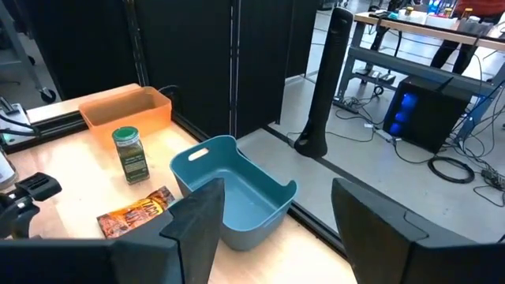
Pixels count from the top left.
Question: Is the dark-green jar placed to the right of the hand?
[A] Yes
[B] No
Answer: B

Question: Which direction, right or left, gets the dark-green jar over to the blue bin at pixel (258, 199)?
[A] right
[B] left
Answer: A

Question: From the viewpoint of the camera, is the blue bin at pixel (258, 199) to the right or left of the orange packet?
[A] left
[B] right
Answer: B

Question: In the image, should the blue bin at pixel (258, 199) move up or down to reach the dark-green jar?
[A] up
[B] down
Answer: A

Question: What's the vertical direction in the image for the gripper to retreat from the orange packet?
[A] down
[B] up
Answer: B

